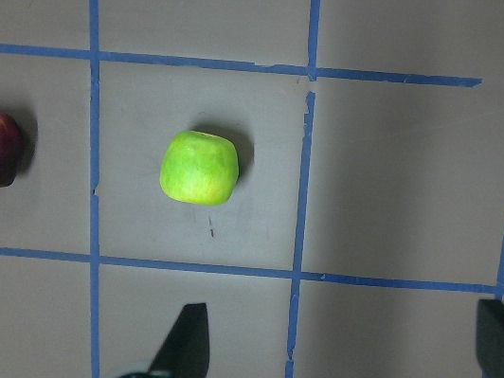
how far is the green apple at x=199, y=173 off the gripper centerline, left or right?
0.119 meters to the left.
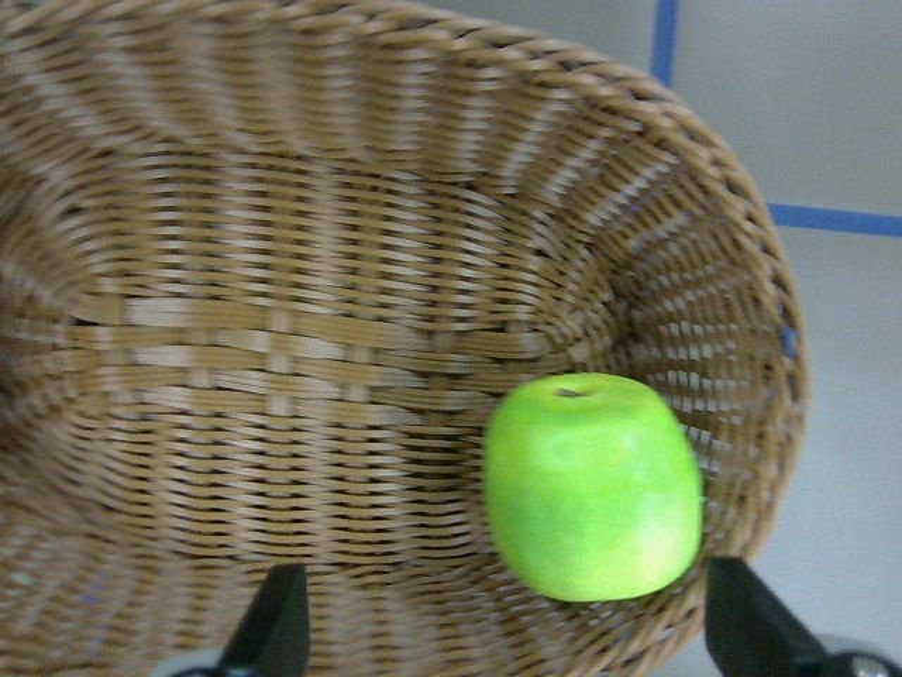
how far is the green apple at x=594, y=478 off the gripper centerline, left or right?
0.035 meters to the right.
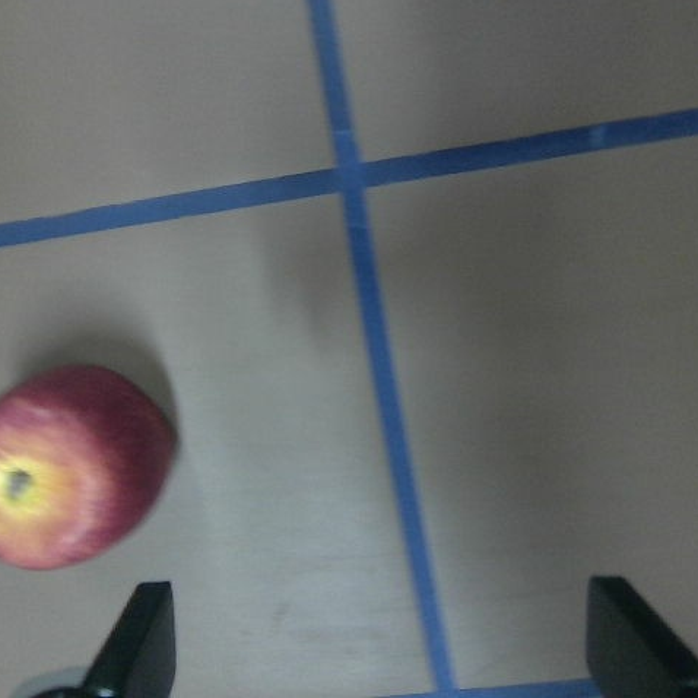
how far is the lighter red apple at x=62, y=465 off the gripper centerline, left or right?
0.109 meters to the left.
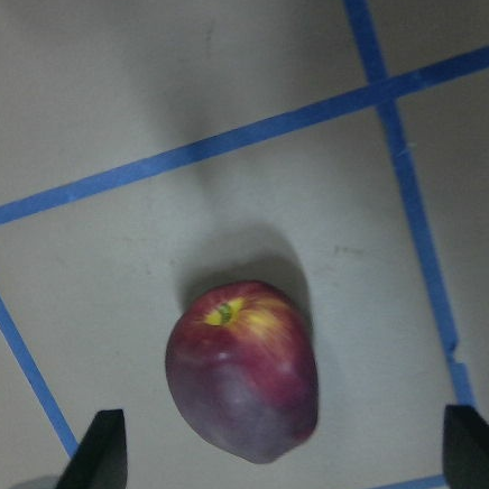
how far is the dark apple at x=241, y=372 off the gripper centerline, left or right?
0.013 meters to the left.
